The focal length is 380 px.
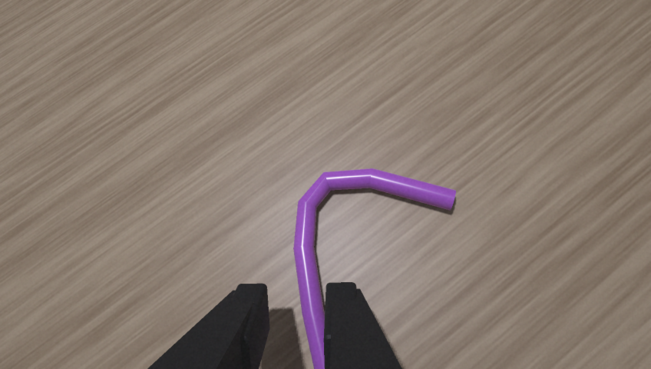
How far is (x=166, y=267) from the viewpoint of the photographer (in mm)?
120

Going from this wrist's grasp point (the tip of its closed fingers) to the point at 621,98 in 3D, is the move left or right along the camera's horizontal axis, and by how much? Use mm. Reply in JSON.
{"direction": "right", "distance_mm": 99}

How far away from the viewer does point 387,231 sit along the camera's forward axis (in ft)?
0.375

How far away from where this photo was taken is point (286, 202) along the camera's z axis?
4.81 inches

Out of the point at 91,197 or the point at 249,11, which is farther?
the point at 249,11

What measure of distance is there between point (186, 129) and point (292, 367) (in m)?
0.087

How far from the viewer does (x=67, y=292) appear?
121 mm

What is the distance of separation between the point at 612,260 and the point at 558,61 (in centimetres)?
6.5

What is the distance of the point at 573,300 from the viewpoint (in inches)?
3.98

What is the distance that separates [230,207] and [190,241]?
0.016m

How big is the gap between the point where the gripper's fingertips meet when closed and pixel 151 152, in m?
0.080

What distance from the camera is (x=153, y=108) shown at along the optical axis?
0.143 m

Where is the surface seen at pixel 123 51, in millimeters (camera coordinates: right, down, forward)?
(-81, -53, 155)

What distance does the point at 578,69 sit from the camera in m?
0.125

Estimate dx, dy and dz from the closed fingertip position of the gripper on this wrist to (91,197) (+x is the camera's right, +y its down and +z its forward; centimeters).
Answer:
(-7.4, -2.5, 3.8)

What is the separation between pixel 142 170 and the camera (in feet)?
0.439

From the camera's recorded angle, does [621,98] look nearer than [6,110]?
Yes

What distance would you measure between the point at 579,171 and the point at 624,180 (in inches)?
0.46

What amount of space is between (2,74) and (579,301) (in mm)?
223

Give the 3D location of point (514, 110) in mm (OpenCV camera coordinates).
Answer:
(60, -24, 123)

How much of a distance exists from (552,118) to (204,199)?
114 mm

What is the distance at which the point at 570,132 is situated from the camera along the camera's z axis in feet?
0.386

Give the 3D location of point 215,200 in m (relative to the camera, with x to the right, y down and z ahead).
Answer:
(-0.036, 0.005, 0.126)
